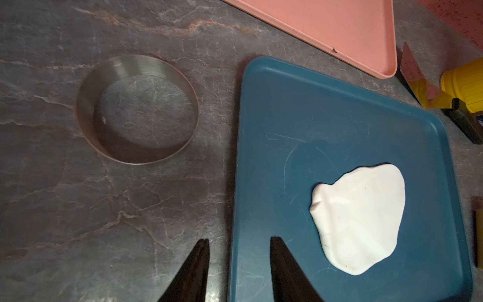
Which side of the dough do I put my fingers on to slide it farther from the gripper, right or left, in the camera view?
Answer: left
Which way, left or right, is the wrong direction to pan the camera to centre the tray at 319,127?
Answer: left
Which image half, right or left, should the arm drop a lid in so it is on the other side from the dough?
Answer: left
